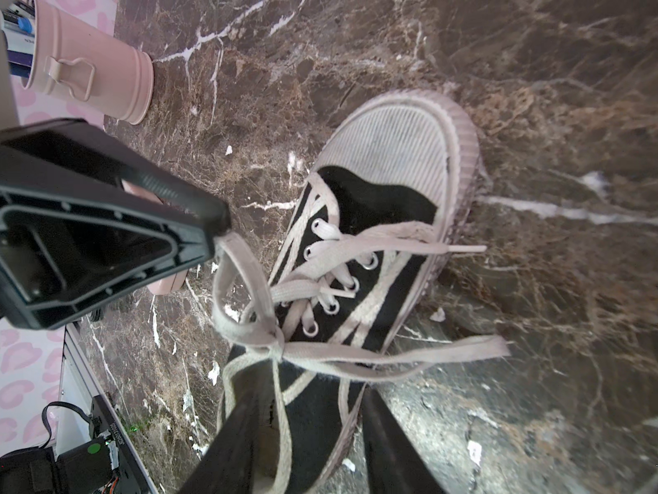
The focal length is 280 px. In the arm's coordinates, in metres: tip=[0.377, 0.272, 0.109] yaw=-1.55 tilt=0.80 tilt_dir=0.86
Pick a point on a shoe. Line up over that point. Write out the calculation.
Shoe: at (383, 204)
Spot straight below the gripper: (371, 360)
Error right in the image ~ 0.003 m
Error up in the image ~ 0.072 m
Image right, in the arm's axes = (cos(yaw), sin(yaw)) = (cos(-1.55), sin(-1.55)) = (0.021, -1.000)
Image up, in the arm's axes = (-sin(yaw), cos(yaw)) = (1.000, 0.021)
Move = error right * image right + error up * image up = 0.003 * (0.021, -1.000) + 0.072 * (1.000, 0.021) = (0.072, -0.001) m
New position = tip + move = (0.377, 0.272) + (0.072, -0.001) = (0.449, 0.271) m
Length of the move = sqrt(0.072**2 + (-0.001)**2) = 0.072 m
Lined up before moving (within 0.02 m)? 0.072 >= 0.02, so no
